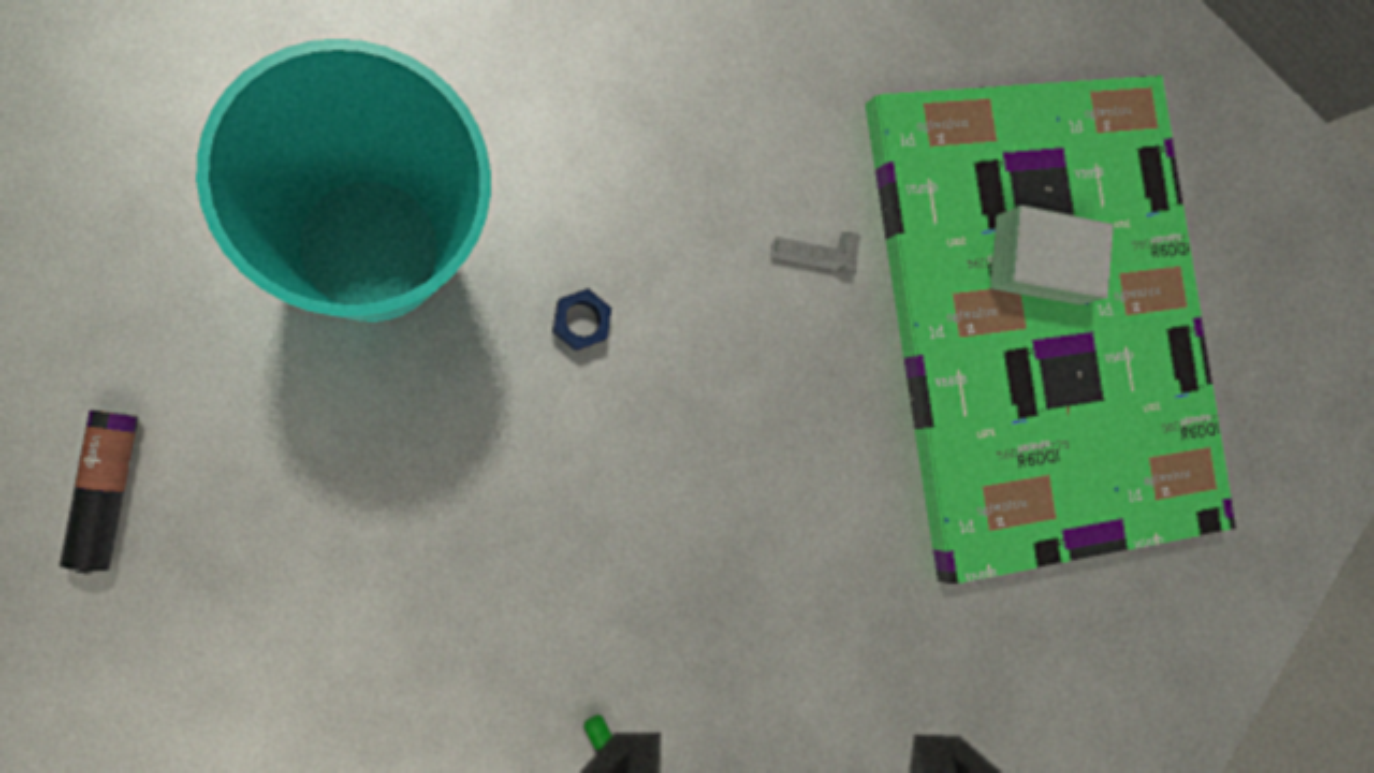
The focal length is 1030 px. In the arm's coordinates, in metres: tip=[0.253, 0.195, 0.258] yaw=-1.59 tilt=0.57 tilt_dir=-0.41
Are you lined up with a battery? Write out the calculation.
Battery: at (99, 492)
Where the gripper would land: (532, 541)
Error right in the picture ≈ -0.136 m
Error up in the picture ≈ 0.017 m
Picture right, in the arm's axes = (cos(yaw), sin(yaw)) = (cos(-1.59), sin(-1.59)) = (-0.019, -1.000)
Picture up, in the arm's axes = (-sin(yaw), cos(yaw)) = (1.000, -0.019)
Move = error right · picture right + error up · picture up = -0.136 · (-0.019, -1.000) + 0.017 · (1.000, -0.019) = (0.020, 0.136) m
Goal = tip + move = (0.253, 0.195) + (0.020, 0.136) = (0.273, 0.331) m
Distance to move = √(0.020² + 0.136²) = 0.137 m
Lined up (within 0.02 m)? 0.137 ≥ 0.02, so no
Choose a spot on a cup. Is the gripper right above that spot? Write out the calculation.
Cup: at (344, 179)
Where the gripper would land: (532, 541)
Error right in the picture ≈ -0.066 m
Error up in the picture ≈ 0.124 m
Picture right, in the arm's axes = (cos(yaw), sin(yaw)) = (cos(-1.59), sin(-1.59)) = (-0.019, -1.000)
Picture up, in the arm's axes = (-sin(yaw), cos(yaw)) = (1.000, -0.019)
Move = error right · picture right + error up · picture up = -0.066 · (-0.019, -1.000) + 0.124 · (1.000, -0.019) = (0.125, 0.064) m
Goal = tip + move = (0.253, 0.195) + (0.125, 0.064) = (0.378, 0.259) m
Distance to move = √(0.125² + 0.064²) = 0.140 m
Lined up (within 0.02 m)? 0.140 ≥ 0.02, so no
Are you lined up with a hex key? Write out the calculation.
Hex key: at (821, 252)
Where the gripper would land: (532, 541)
Error right in the picture ≈ 0.106 m
Error up in the picture ≈ 0.109 m
Picture right, in the arm's axes = (cos(yaw), sin(yaw)) = (cos(-1.59), sin(-1.59)) = (-0.019, -1.000)
Picture up, in the arm's axes = (-sin(yaw), cos(yaw)) = (1.000, -0.019)
Move = error right · picture right + error up · picture up = 0.106 · (-0.019, -1.000) + 0.109 · (1.000, -0.019) = (0.107, -0.108) m
Goal = tip + move = (0.253, 0.195) + (0.107, -0.108) = (0.360, 0.087) m
Distance to move = √(0.107² + (-0.108)²) = 0.152 m
Lined up (within 0.02 m)? 0.152 ≥ 0.02, so no
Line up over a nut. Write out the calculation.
Nut: at (591, 303)
Where the gripper would land: (532, 541)
Error right in the picture ≈ 0.018 m
Error up in the picture ≈ 0.084 m
Picture right, in the arm's axes = (cos(yaw), sin(yaw)) = (cos(-1.59), sin(-1.59)) = (-0.019, -1.000)
Picture up, in the arm's axes = (-sin(yaw), cos(yaw)) = (1.000, -0.019)
Move = error right · picture right + error up · picture up = 0.018 · (-0.019, -1.000) + 0.084 · (1.000, -0.019) = (0.084, -0.020) m
Goal = tip + move = (0.253, 0.195) + (0.084, -0.020) = (0.337, 0.175) m
Distance to move = √(0.084² + (-0.020)²) = 0.086 m
Lined up already (within 0.02 m)? 0.086 ≥ 0.02, so no
